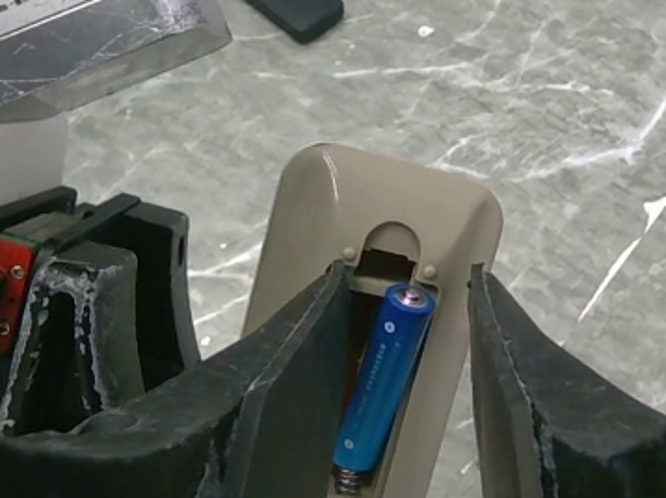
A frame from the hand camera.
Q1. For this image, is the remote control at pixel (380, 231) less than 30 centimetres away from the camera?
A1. Yes.

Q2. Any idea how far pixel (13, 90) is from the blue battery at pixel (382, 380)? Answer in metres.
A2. Around 0.084 metres.

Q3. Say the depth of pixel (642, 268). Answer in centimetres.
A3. The depth is 36.5 centimetres.

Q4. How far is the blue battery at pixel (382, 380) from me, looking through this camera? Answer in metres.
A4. The camera is 0.150 metres from the blue battery at pixel (382, 380).

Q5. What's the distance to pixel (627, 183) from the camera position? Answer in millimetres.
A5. About 391 millimetres from the camera.

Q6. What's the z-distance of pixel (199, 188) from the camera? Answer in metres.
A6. The depth is 0.387 metres.

